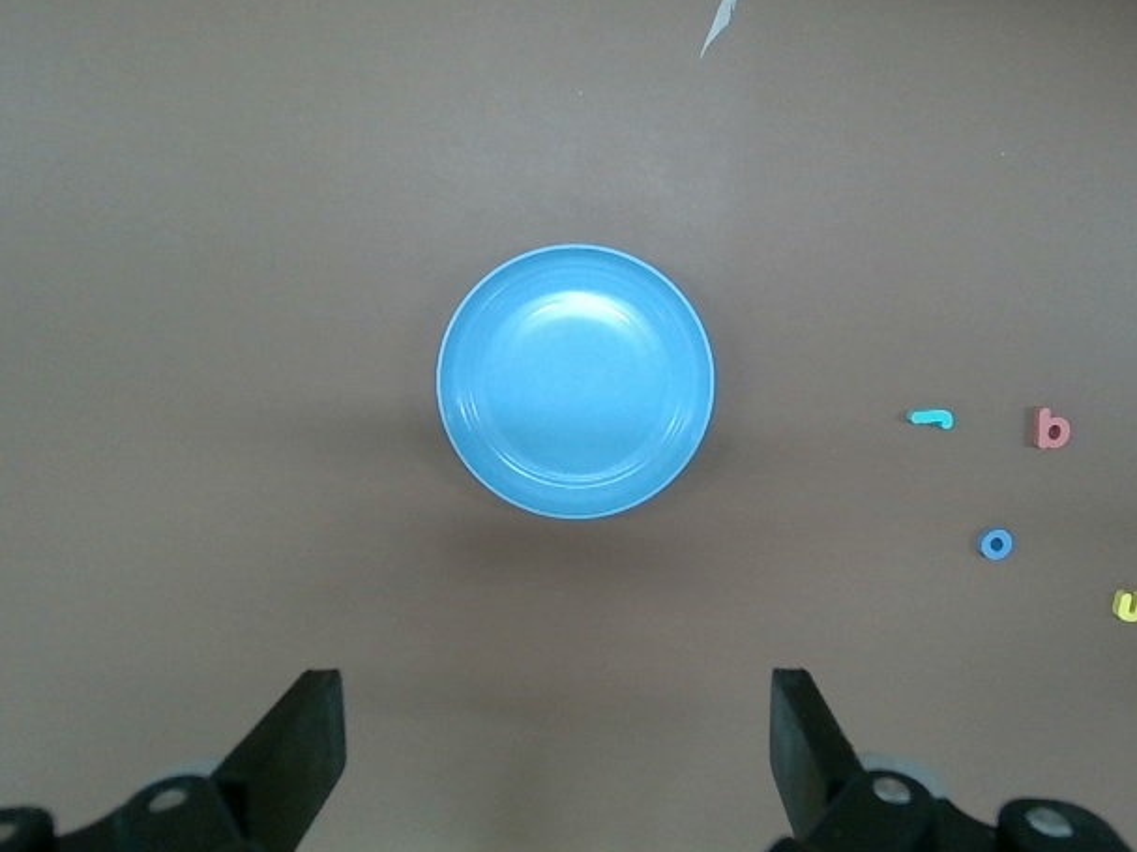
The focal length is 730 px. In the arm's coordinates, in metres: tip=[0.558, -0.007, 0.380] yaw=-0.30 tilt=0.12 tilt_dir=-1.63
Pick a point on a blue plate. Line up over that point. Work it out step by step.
Blue plate: at (574, 381)
Spot straight below the gripper: (577, 392)
Error right in the image: about -0.002 m
Error up in the image: about 0.008 m
Image right, in the arm's axes = (cos(yaw), sin(yaw)) = (cos(-0.30), sin(-0.30)) = (0.955, -0.296)
Image up, in the arm's axes = (-sin(yaw), cos(yaw)) = (0.296, 0.955)
Move = error right * image right + error up * image up = -0.002 * (0.955, -0.296) + 0.008 * (0.296, 0.955) = (0.000, 0.008) m
Goal = tip + move = (0.558, -0.007) + (0.000, 0.008) = (0.558, 0.001) m
Length of the move = sqrt(0.000^2 + 0.008^2) = 0.008 m
Lined up to begin with (within 0.02 m)? 0.008 < 0.02, so yes
